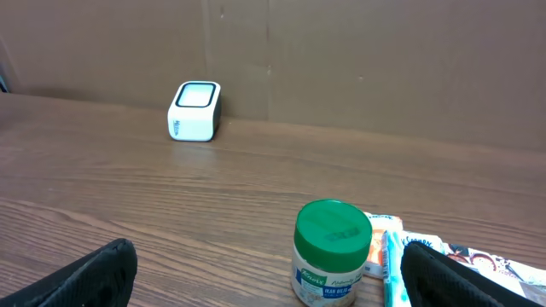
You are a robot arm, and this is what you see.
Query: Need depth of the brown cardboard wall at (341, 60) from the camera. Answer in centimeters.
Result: Its depth is about 55 cm.
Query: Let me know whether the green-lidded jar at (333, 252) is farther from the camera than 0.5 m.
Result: Nope
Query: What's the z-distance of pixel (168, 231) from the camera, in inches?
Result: Close to 13 in.
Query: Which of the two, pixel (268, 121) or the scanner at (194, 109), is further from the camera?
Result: Pixel (268, 121) is the more distant one.
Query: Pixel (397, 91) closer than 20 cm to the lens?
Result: Nope
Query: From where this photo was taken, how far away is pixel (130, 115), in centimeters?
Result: That's 67 cm.
